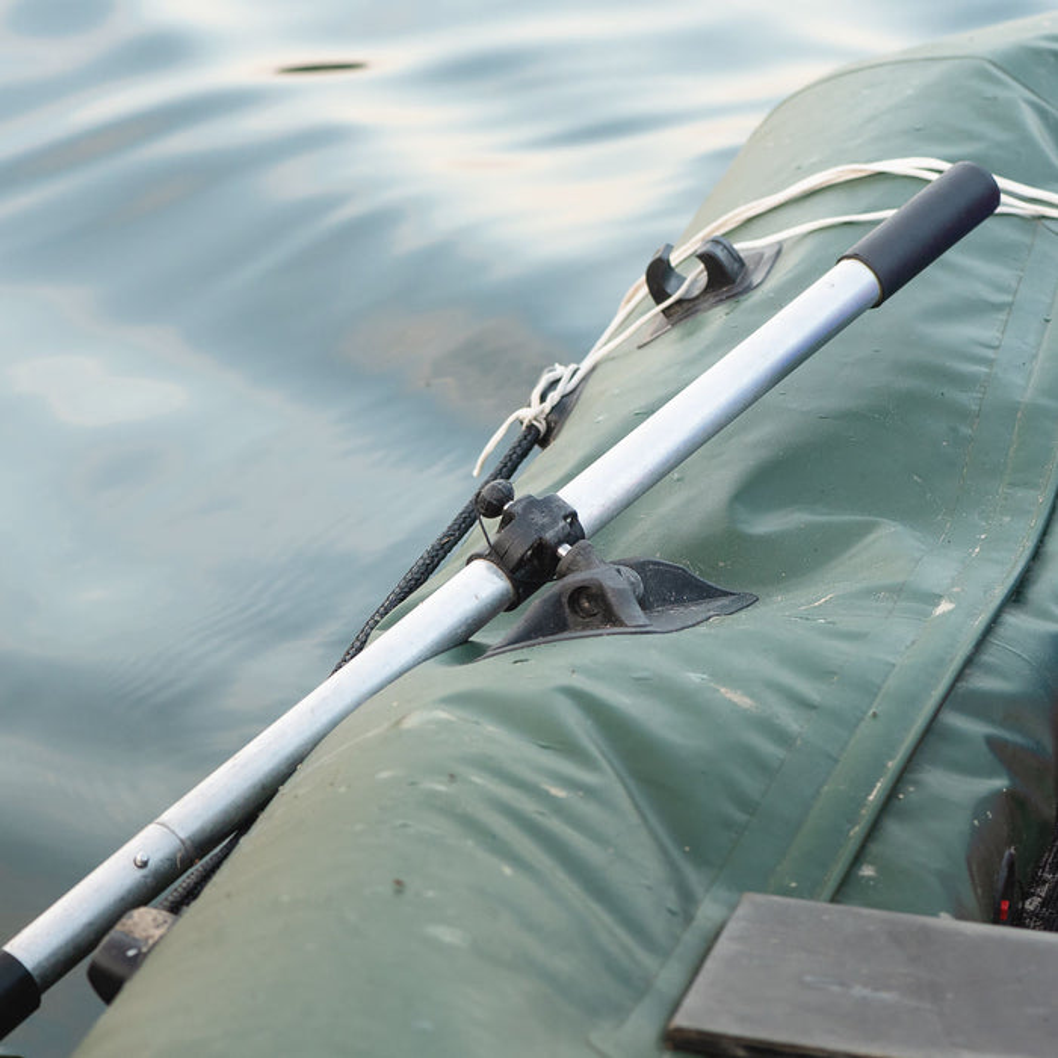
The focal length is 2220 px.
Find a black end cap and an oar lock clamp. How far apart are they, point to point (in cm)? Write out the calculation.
Black end cap: pixel (927, 225), depth ≈ 162.5 cm
Oar lock clamp: pixel (587, 576), depth ≈ 144.6 cm
Difference in the image plane ≈ 35.9 cm
Depth difference = 162.5 - 144.6 = 17.9 cm
Total distance = √(difference in the image plane² + depth difference²) = √(35.9² + 17.9²) = 40.1 cm
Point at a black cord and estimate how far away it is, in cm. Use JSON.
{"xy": [387, 603], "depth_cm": 172.8}
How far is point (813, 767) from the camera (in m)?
1.312
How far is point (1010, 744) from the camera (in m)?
1.378
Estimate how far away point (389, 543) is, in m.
2.358
